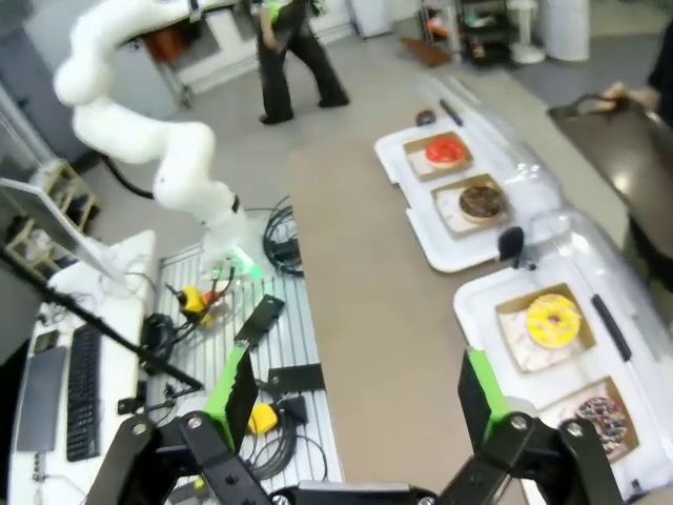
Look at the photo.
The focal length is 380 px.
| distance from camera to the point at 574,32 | 2.262 meters |
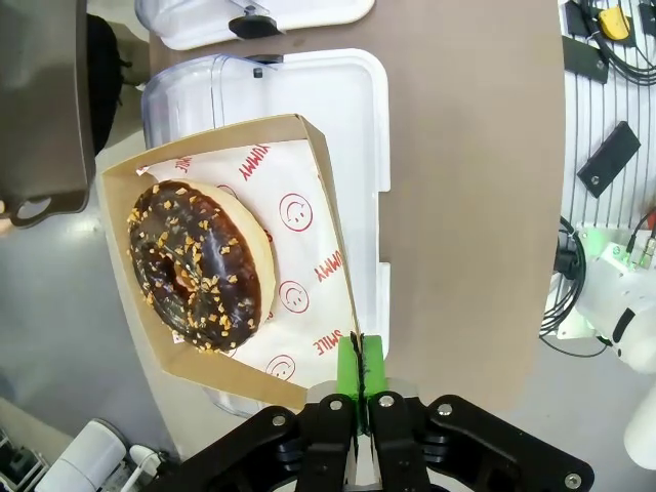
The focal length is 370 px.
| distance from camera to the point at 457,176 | 0.462 meters |
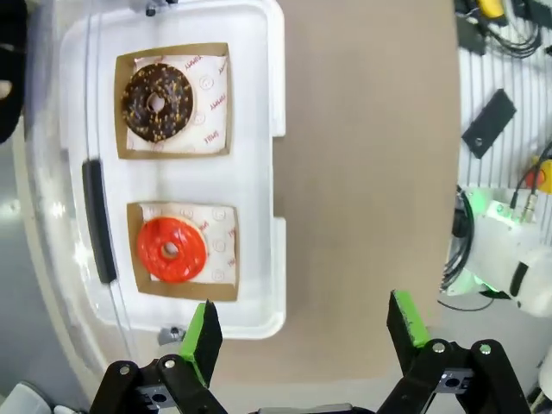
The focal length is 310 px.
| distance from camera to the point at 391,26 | 0.339 meters |
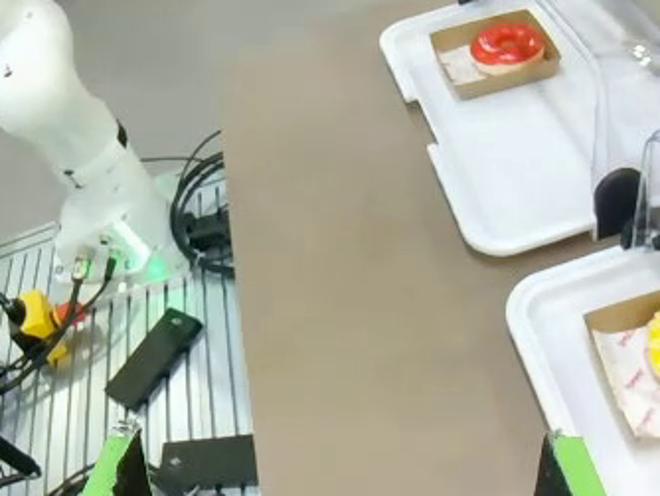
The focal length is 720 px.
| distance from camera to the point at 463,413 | 0.600 meters |
